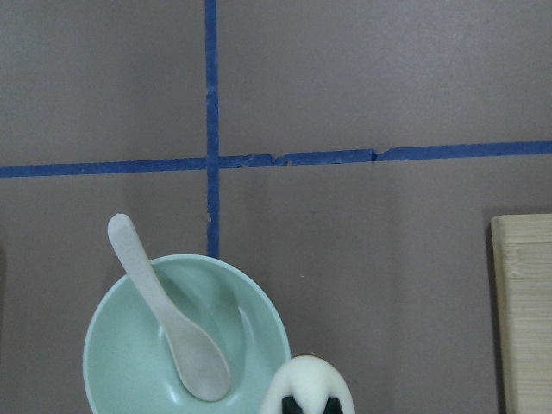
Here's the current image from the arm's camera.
The distance between the lens and the point at (x=197, y=203) is 31.9cm.
The z-distance from the camera to the point at (x=263, y=16) is 32.8cm.
The point at (x=379, y=350) and the point at (x=263, y=16) sit about 27.7cm from each other.
The point at (x=210, y=176) has a depth from the camera of 32.0cm.
As for the point at (x=379, y=350) and the point at (x=179, y=35), the farther away is the point at (x=179, y=35).
The range from the camera to the point at (x=206, y=223) is 31.7cm.
The camera's distance to the point at (x=150, y=138) comes out to 33.1cm.
